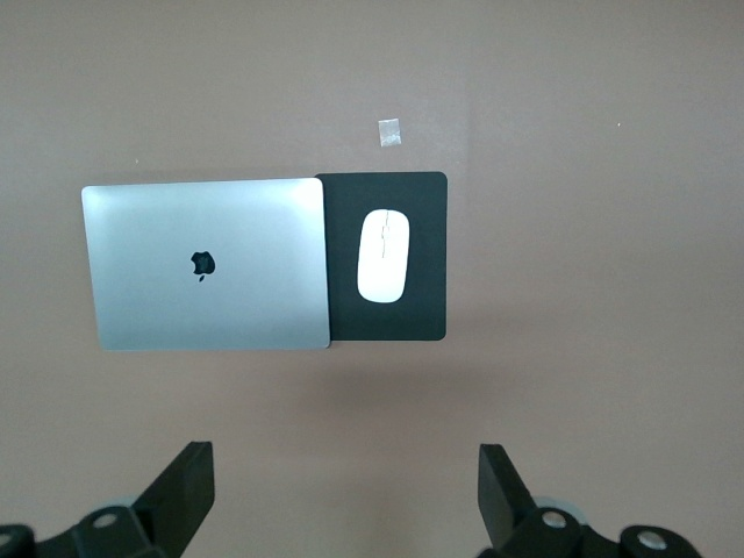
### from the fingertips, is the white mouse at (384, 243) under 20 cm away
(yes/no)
no

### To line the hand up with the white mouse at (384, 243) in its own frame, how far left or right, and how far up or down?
right 2.0 cm and up 7.7 cm

